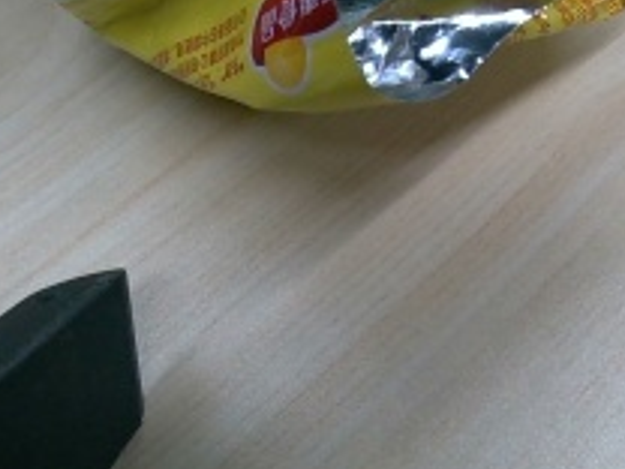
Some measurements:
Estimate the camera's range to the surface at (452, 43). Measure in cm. Approx. 7.4 centimetres
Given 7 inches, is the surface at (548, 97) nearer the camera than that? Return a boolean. True
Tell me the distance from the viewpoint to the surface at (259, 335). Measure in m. Approx. 0.104 metres
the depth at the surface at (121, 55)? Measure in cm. Approx. 13.5 centimetres
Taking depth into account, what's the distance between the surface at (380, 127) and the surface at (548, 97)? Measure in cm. Approx. 3.3 centimetres
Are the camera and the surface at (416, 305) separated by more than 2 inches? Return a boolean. True
